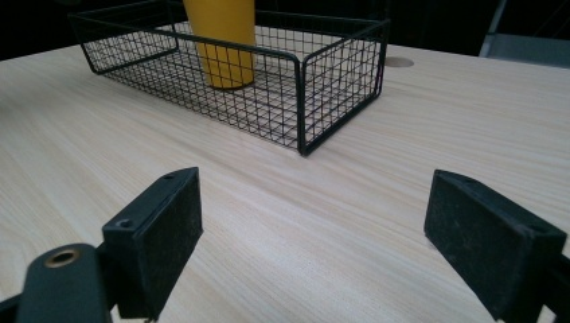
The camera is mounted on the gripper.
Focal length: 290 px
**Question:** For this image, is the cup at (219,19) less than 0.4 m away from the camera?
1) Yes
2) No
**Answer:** 1

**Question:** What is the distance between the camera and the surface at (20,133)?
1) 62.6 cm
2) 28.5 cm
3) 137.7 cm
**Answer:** 2

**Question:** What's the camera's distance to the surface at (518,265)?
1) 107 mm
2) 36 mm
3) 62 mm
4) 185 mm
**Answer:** 3

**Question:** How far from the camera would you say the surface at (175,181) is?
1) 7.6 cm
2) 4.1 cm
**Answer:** 1

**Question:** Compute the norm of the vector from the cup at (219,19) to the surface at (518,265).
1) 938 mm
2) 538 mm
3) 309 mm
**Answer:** 3

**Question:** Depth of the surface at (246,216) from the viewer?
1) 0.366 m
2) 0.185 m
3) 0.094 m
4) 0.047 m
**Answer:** 2

